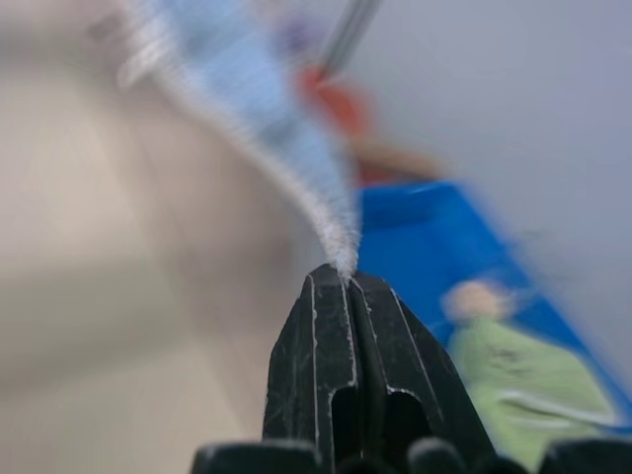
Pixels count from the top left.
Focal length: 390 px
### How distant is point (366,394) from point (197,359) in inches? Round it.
Straight line: 10 inches.

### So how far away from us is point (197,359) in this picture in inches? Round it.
Close to 11 inches.

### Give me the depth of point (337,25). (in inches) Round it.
Looks like 28 inches.

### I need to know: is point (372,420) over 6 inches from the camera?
no

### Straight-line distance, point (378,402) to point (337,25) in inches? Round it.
Just about 31 inches.

